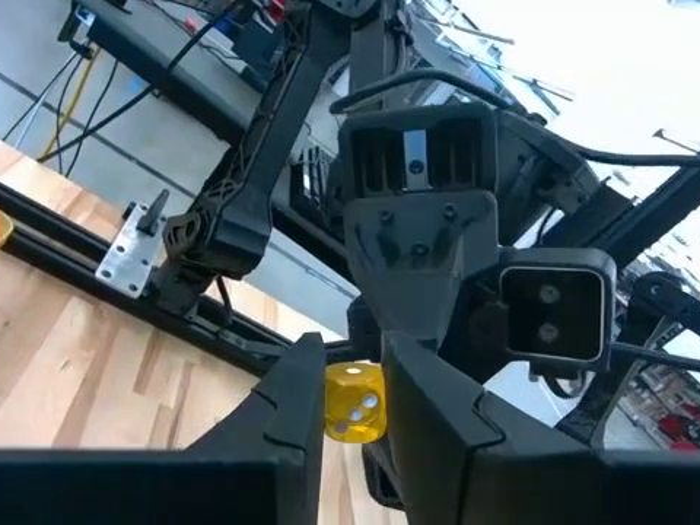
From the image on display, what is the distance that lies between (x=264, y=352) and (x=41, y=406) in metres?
0.246

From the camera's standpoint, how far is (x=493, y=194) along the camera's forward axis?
0.614ft

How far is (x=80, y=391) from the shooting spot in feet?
1.258

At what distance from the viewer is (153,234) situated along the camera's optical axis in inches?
22.78

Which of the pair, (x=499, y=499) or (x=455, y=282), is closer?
(x=499, y=499)

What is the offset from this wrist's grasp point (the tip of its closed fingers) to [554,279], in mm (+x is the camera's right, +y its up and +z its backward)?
(88, 13, -103)

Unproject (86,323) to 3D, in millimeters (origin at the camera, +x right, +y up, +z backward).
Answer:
(-257, -59, -440)

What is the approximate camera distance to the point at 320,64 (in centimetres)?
46.1

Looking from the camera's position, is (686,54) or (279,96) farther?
(686,54)

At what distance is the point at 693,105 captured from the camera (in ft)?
10.721

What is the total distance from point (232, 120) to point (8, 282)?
492 mm

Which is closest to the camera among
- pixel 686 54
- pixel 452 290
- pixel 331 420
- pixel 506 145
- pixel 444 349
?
pixel 331 420

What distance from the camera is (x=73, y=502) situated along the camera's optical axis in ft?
0.110

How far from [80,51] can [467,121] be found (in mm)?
885

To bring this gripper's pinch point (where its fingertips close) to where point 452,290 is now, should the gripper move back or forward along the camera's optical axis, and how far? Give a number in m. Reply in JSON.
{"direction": "forward", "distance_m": 0.055}

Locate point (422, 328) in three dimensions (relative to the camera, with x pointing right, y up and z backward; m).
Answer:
(0.021, -0.019, -0.141)

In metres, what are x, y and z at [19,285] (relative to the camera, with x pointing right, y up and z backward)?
(-0.311, -0.021, -0.418)

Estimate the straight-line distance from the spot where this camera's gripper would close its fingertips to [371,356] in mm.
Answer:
110

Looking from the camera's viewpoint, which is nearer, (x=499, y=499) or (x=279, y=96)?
(x=499, y=499)

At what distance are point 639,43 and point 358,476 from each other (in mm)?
3721

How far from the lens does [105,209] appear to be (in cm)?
59.6

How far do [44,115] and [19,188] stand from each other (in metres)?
1.932

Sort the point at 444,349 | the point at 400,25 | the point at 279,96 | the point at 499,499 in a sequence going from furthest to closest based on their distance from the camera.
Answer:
1. the point at 279,96
2. the point at 400,25
3. the point at 444,349
4. the point at 499,499

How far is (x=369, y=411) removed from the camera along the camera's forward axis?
3.91 inches

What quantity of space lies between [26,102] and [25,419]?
2568 mm

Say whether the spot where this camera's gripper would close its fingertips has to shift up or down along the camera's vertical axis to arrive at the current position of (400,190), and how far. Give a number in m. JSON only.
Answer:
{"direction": "up", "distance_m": 0.050}

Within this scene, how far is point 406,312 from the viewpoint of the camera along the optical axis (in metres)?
0.148
